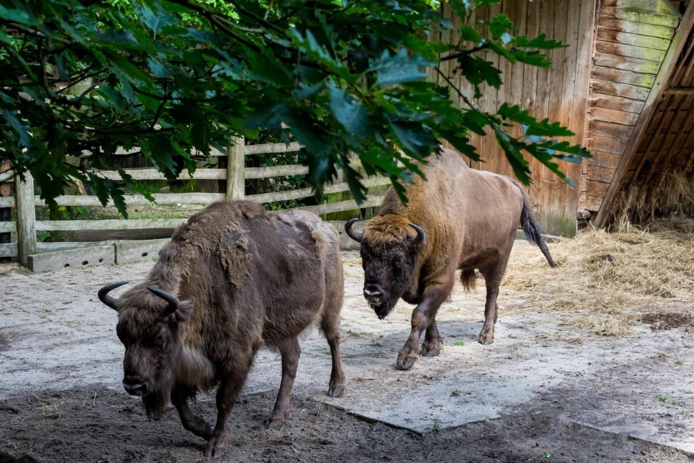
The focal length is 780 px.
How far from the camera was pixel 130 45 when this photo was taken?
6.79ft

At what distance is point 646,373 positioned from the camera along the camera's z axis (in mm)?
6129

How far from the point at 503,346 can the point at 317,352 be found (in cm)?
172

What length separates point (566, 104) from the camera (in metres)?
11.6

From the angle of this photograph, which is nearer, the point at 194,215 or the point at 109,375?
the point at 194,215

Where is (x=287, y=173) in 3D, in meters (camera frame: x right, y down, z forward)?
(-0.91, -0.87, 11.75)

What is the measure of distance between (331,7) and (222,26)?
35cm

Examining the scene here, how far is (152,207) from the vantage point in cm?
1299

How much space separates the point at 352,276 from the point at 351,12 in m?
7.92

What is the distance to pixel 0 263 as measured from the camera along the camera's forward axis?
9.87 m

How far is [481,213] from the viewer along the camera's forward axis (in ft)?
24.0

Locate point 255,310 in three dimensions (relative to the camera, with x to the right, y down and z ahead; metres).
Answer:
(-0.55, 0.47, 4.64)

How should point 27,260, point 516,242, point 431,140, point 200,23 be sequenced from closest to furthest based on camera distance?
point 431,140
point 200,23
point 27,260
point 516,242

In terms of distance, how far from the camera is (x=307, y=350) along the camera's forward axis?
678 centimetres

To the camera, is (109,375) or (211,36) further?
(109,375)

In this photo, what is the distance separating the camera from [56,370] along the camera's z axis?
598 centimetres

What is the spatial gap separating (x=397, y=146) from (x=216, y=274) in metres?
2.24

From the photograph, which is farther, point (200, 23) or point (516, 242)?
point (516, 242)

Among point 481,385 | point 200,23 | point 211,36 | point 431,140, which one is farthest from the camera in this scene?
point 481,385

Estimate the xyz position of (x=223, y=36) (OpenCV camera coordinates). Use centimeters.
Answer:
(-40, -63, 251)

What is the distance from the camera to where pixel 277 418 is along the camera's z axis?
5.02 m

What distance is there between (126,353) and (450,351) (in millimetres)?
3581

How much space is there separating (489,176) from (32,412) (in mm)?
4823
